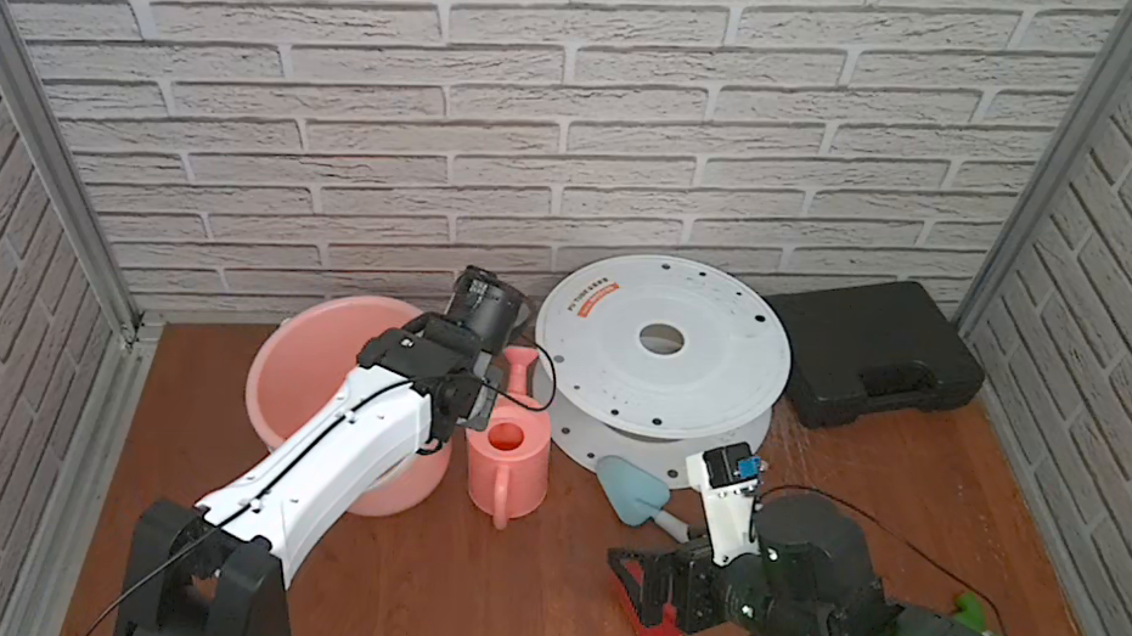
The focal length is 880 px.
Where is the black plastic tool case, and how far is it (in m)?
(863, 348), 1.110 m
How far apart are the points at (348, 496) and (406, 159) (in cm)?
60.5
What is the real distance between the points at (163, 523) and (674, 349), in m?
0.70
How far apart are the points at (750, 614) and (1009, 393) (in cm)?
72.5
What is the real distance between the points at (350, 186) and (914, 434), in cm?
77.6
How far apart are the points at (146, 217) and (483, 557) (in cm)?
61.9
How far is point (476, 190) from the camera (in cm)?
110.3
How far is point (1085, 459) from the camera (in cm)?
102.1
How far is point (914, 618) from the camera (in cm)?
59.0
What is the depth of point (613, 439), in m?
1.08
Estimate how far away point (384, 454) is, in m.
0.61
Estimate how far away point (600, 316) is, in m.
1.10
